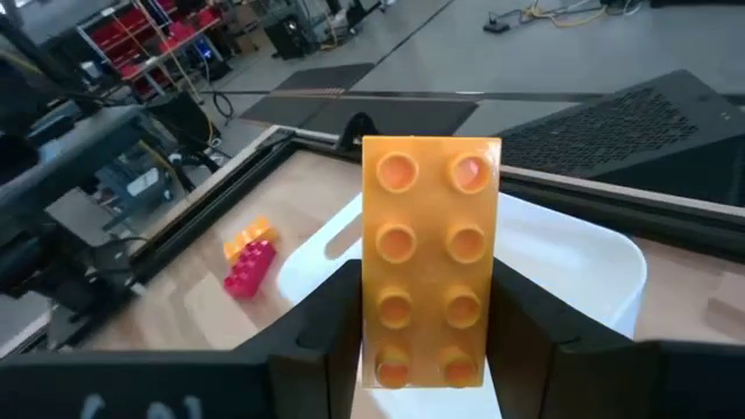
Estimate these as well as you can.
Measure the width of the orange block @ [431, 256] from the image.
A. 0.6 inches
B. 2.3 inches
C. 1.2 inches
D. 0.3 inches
C
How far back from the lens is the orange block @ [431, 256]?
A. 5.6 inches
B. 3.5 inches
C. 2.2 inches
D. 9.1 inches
B
